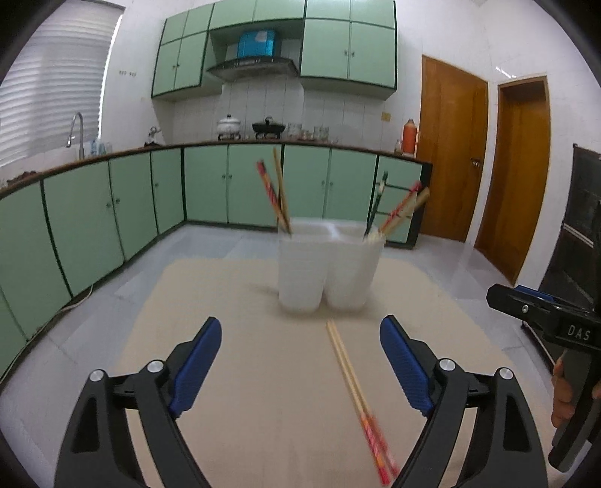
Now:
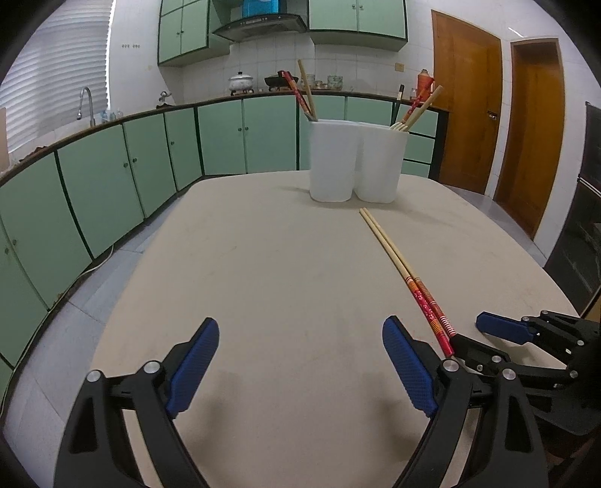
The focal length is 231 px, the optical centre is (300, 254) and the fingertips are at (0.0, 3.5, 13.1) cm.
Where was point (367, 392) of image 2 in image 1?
out of view
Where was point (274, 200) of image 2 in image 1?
[245, 305]
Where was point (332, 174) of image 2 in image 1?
[302, 288]
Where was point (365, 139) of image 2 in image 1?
[336, 255]
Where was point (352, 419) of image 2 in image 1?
out of view
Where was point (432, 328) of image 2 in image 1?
[376, 463]
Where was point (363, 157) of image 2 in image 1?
[334, 269]
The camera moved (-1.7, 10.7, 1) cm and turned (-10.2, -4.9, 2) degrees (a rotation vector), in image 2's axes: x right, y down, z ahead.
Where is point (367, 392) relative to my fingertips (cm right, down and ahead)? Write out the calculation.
Match in image 1: out of view, so can't triangulate
Depth ≈ 12.6 cm
Right of the camera ≈ 4.4 cm
Down from the camera ≈ 9.0 cm
Offset = (right, down, depth) − fingertips = (4.4, 9.0, 12.6) − (0.0, 3.5, 13.1) = (4.4, 5.5, -0.5) cm
Between the fingers? no
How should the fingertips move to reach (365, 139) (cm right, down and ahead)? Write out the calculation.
Match in image 1: (336, 255)
Lens distortion: too large to triangulate
Depth ≈ 28.5 cm
Right of the camera ≈ 9.1 cm
Down from the camera ≈ -16.1 cm
Offset = (right, down, depth) − fingertips = (9.1, -16.1, 28.5) − (0.0, 3.5, 13.1) = (9.1, -19.6, 15.4) cm
Between the fingers? no
